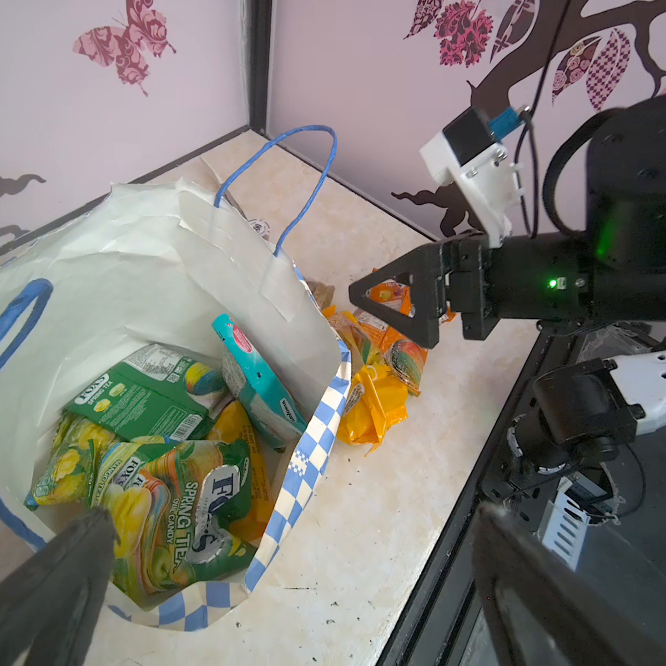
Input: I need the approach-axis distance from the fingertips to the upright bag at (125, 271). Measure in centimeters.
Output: Around 28.8 centimeters to go.
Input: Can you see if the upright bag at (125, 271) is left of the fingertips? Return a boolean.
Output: true
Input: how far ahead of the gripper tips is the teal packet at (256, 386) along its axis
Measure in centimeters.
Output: Still 22.1 centimeters.
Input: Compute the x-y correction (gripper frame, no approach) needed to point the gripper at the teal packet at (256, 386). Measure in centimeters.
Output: Move 2.6 centimeters left and 12.1 centimeters down.
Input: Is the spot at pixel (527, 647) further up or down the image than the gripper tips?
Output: The spot at pixel (527, 647) is further down in the image.
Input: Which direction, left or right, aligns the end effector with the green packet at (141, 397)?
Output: Should be left.
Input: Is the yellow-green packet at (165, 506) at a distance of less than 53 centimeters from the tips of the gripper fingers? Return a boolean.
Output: true
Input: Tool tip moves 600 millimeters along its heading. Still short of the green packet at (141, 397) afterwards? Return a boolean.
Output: false
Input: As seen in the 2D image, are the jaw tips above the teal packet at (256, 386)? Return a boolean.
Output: False.
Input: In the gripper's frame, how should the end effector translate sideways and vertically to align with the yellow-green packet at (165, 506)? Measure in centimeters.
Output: Move 10.1 centimeters left and 18.6 centimeters down.
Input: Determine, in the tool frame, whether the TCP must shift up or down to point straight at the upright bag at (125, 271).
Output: You'd move down.
